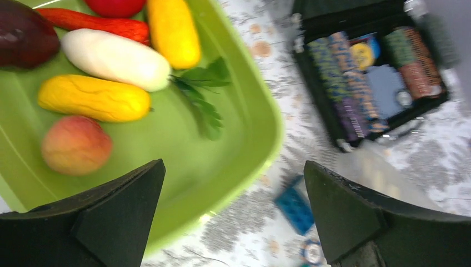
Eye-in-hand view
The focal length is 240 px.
### If the gripper moved left, as seen from its wrist camera, would that carry it toward the peach?
yes

### With the picture turned half a revolution, where would the gripper lie relative to the peach, right or left?
left

